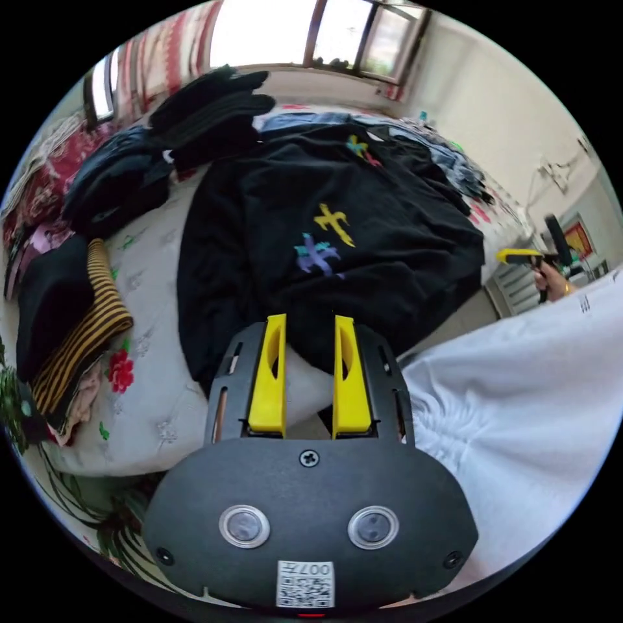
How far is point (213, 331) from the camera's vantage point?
0.22 m

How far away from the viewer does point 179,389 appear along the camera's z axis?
19.6 cm

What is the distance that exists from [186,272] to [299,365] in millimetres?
234

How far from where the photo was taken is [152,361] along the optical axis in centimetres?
20.3

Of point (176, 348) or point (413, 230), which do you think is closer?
point (176, 348)

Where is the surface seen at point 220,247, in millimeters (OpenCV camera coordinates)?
(-156, -115, 271)

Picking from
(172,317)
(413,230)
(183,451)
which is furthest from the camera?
(413,230)

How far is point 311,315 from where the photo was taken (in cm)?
24.2

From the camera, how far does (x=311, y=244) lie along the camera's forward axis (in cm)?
27.7

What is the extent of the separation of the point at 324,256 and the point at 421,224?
26.0cm

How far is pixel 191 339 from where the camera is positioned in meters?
0.21

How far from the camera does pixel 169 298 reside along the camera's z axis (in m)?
0.24

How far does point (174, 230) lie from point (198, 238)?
0.291ft

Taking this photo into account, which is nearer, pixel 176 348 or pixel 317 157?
pixel 176 348

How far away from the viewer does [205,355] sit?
0.20 meters

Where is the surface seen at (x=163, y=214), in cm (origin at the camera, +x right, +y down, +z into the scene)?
(-35.3, -24.0, 30.1)

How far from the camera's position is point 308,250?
0.897ft

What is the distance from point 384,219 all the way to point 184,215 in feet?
1.40

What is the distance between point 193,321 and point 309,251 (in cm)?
20.0

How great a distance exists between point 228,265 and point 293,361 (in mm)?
176

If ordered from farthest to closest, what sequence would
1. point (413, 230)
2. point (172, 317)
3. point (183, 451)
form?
point (413, 230) > point (172, 317) > point (183, 451)

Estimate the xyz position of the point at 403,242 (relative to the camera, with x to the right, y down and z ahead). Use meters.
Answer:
(0.172, -0.140, 0.305)
